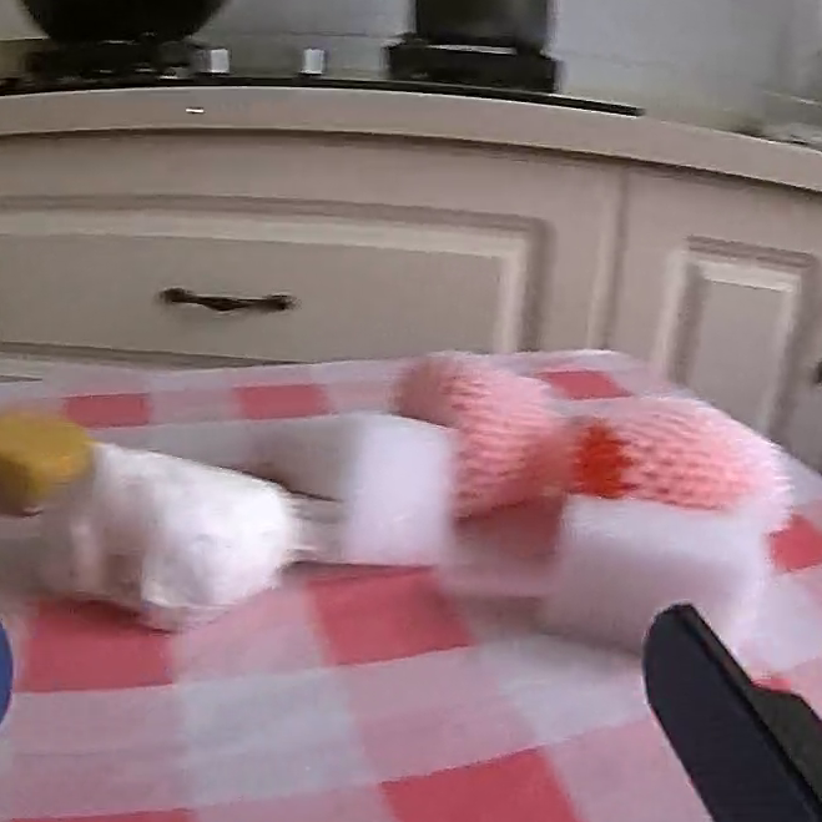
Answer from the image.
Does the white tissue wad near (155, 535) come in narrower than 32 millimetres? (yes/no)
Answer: no
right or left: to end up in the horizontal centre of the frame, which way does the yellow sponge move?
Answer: right
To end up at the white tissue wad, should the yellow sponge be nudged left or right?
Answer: right
